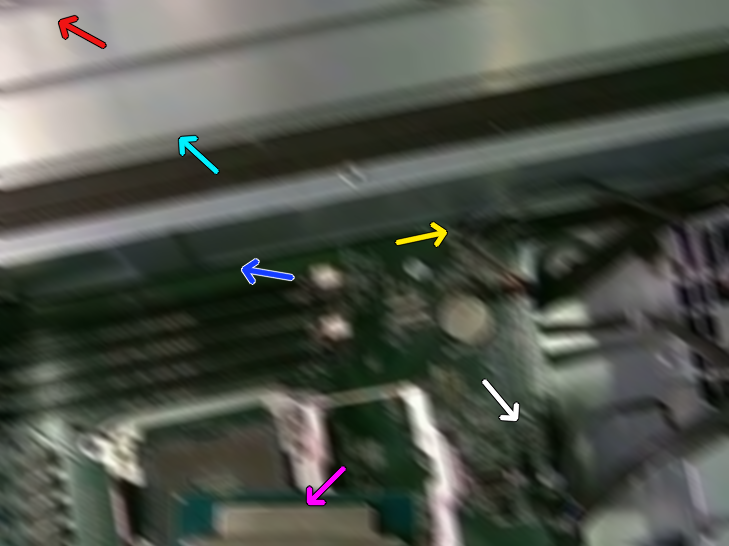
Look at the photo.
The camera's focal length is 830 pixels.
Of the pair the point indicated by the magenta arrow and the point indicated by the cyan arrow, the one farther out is the point indicated by the cyan arrow.
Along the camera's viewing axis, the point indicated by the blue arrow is 34.4 cm out.
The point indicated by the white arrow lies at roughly 35.2 cm from the camera.
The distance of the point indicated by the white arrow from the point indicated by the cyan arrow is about 19.0 cm.
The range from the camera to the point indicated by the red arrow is 37.5 cm.
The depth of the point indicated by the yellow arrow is 35.8 cm.
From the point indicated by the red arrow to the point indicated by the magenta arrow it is 30.0 cm.
